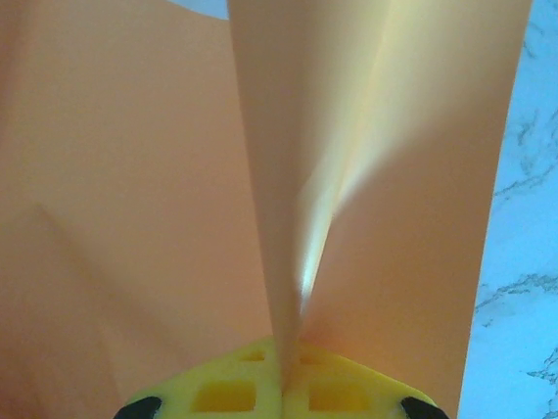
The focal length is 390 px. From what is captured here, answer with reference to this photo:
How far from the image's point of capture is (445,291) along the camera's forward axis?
8.65 inches

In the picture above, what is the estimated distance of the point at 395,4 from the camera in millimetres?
194

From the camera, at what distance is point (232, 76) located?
19.8cm

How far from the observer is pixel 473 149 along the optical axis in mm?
209

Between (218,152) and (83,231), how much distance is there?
86mm

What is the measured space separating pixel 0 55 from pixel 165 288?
0.147 m

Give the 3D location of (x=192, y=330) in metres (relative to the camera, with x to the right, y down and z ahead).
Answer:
(-0.049, 0.068, 0.217)

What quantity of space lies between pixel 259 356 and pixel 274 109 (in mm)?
140

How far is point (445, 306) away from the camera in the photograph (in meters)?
0.221

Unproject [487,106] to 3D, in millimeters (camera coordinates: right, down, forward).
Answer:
(112, -56, 206)

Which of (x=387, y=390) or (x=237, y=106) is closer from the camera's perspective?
(x=387, y=390)

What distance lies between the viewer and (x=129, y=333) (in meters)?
0.217

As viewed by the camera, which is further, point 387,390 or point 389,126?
point 389,126

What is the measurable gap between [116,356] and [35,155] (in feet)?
0.393

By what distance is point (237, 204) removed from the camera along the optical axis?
20.9cm

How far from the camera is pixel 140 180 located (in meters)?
0.206

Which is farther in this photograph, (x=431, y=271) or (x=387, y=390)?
(x=431, y=271)

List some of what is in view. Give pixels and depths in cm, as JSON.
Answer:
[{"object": "glossy orange paper", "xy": [143, 226], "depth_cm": 20.9}]
